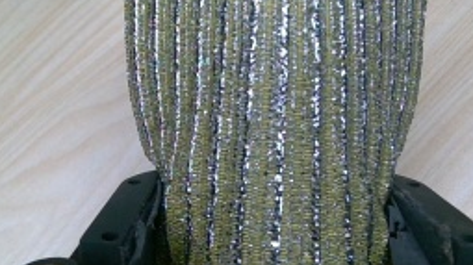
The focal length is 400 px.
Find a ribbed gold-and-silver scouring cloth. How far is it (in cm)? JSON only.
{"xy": [275, 43], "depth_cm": 7.5}
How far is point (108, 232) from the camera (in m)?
0.074
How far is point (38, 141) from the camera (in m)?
0.196
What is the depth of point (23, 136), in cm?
19.7
